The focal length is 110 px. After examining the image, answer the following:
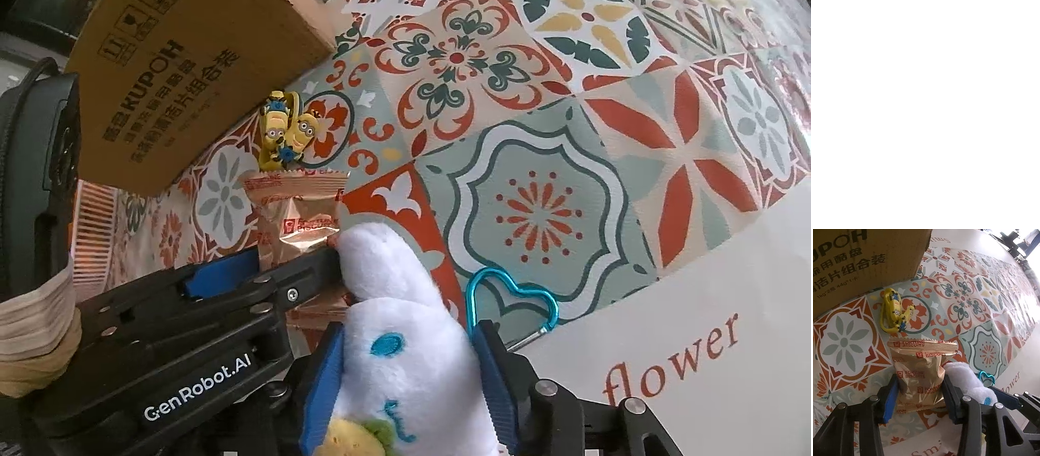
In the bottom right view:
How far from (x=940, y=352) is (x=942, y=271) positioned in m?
0.149

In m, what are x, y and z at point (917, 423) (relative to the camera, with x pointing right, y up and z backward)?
(-0.011, -0.104, -0.117)

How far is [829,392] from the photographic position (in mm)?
92

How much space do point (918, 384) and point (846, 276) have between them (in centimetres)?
12.8

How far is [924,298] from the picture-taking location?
0.487ft

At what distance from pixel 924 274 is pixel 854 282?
10.8 cm

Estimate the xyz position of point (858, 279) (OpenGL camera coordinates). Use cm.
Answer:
(-7.1, 6.9, -9.2)

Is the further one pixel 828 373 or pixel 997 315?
pixel 997 315

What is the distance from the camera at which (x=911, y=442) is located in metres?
0.109

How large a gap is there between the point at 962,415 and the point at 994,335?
0.535 ft

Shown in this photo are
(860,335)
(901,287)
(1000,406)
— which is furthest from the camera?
(901,287)

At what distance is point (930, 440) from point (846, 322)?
0.197 m

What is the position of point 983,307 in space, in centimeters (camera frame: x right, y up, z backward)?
(10.3, 6.4, -18.0)

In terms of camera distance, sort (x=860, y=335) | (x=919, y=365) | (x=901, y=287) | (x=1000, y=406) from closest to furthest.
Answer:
(x=1000, y=406), (x=919, y=365), (x=860, y=335), (x=901, y=287)

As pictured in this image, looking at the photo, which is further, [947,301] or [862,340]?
[947,301]

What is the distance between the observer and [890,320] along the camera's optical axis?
0.115 metres

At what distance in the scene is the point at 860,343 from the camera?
11.5 centimetres

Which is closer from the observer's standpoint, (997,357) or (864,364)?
(864,364)

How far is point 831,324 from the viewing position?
10.6 centimetres

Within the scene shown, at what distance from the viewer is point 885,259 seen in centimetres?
8.4

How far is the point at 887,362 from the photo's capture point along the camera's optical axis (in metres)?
0.121

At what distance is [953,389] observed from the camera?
0.089 m

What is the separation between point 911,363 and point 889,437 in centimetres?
11.0
